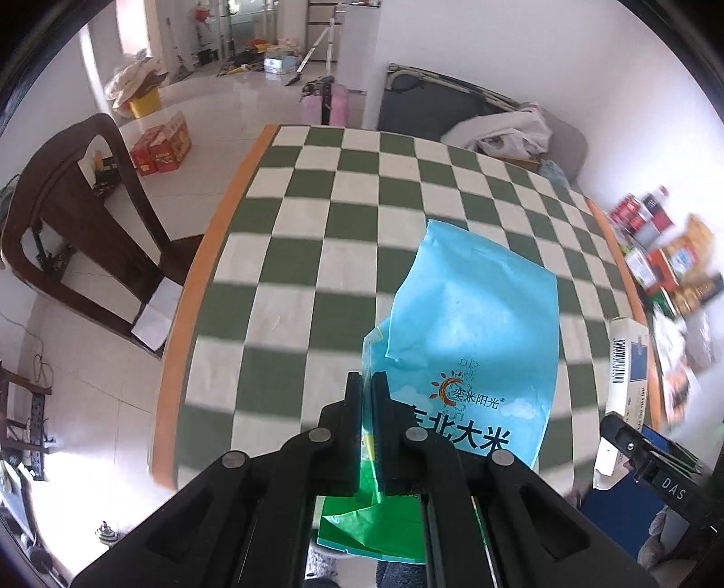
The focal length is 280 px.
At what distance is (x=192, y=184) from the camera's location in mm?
1336

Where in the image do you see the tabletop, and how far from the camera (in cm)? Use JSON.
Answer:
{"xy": [316, 235], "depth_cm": 37.4}

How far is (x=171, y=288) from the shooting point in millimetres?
636

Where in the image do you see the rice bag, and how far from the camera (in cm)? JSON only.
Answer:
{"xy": [470, 344], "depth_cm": 11.6}

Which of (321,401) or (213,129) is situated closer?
(321,401)

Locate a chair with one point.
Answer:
[86, 226]

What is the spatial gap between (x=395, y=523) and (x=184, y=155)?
2.181 m

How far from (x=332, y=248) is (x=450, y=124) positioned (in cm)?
99.8

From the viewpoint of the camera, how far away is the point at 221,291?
32.0 centimetres

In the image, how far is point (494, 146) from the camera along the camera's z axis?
854mm

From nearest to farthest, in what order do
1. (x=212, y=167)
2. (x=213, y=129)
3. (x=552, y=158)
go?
(x=552, y=158) → (x=212, y=167) → (x=213, y=129)

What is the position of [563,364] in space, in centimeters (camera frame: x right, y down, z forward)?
(30.5, 8.8, 33.8)

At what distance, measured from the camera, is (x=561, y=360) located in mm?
341

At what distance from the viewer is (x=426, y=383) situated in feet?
0.378

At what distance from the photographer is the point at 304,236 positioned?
0.371 meters

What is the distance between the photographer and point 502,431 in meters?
0.100

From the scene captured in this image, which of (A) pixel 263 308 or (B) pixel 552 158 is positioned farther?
(B) pixel 552 158

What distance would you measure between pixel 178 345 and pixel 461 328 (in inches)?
12.45

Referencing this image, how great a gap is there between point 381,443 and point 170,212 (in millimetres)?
1703

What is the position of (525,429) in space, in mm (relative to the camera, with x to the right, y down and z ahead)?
(70, 54, 98)
